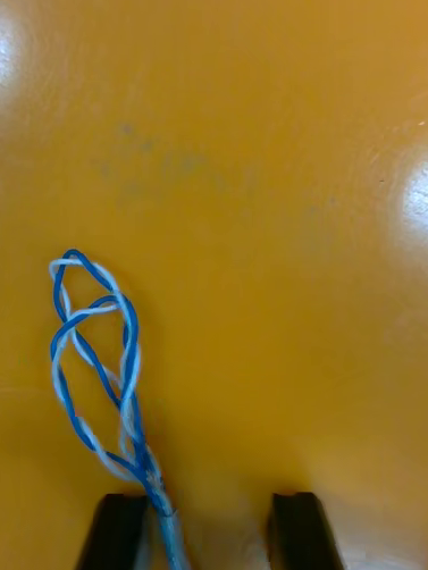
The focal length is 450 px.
| point (273,554) depth (from camera) | 10cm |
| estimated depth of point (214,509) | 10cm |
| depth at point (101,224) | 9cm |
| depth of point (61,106) | 8cm |
